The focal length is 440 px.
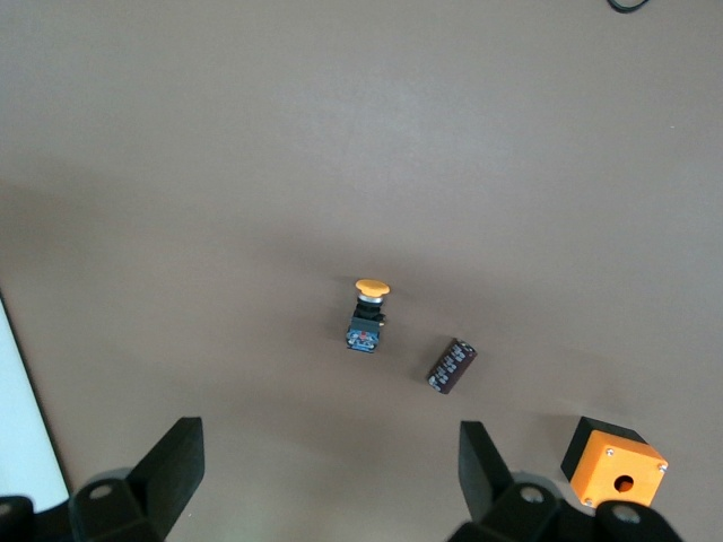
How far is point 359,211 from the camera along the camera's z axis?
50.1 centimetres

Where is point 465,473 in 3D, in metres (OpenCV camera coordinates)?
(0.032, 0.063, 0.136)

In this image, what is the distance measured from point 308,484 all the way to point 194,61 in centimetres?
53.6

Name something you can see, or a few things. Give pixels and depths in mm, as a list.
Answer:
- box (616, 472): 477 mm

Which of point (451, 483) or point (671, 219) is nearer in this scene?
point (671, 219)

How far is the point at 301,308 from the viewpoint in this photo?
0.529 metres

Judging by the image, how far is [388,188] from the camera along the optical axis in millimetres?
494

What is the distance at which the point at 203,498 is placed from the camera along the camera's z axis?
23.20 inches

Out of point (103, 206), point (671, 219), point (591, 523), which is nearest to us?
point (591, 523)

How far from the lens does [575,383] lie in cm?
52.4

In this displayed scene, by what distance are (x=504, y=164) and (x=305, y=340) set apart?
1.013ft

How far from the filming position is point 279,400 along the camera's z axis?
554 mm

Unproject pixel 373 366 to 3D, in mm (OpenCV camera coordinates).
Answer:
(11, 115, 537)

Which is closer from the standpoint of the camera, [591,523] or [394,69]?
[591,523]

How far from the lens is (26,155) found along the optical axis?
514 mm

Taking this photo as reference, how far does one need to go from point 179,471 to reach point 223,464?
1.657ft

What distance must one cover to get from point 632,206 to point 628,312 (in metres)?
0.123

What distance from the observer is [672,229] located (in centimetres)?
48.3
